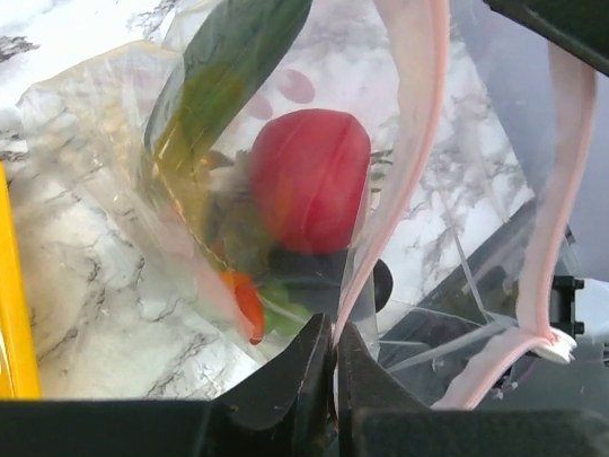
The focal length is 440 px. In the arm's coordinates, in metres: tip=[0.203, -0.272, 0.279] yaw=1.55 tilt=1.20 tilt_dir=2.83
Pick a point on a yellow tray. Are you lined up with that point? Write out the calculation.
Yellow tray: pixel (12, 377)
Spot straight below the gripper: (153, 359)
Offset right in the picture ≈ -0.089 m
Offset up in the picture ≈ -0.015 m
Picture right, in the arm's axes = (cos(yaw), sin(yaw)) = (cos(1.55), sin(1.55)) = (0.021, 1.000)
Picture up, in the arm's axes = (-sin(yaw), cos(yaw)) = (-1.000, 0.021)
Move = offset right · picture right + offset up · picture up = -0.089 · (0.021, 1.000) + (-0.015) · (-1.000, 0.021) = (0.013, -0.089) m
New position = tip + move = (0.203, -0.272) + (0.013, -0.089) = (0.216, -0.361) m
Distance to move = √(0.013² + (-0.089)²) = 0.090 m
Lined up (within 0.02 m)? 0.090 ≥ 0.02, so no
